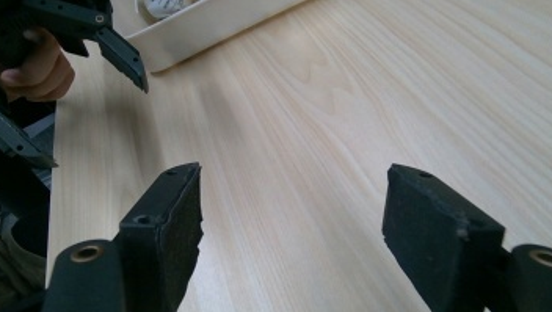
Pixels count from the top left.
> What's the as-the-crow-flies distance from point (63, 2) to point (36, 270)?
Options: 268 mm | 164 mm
268 mm
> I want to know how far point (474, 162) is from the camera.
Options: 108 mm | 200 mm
200 mm
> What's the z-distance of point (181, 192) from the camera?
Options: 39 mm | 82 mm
82 mm
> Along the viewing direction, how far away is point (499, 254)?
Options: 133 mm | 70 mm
70 mm
